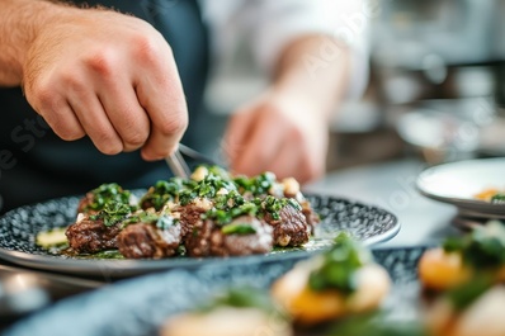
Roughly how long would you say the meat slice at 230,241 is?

around 5 cm

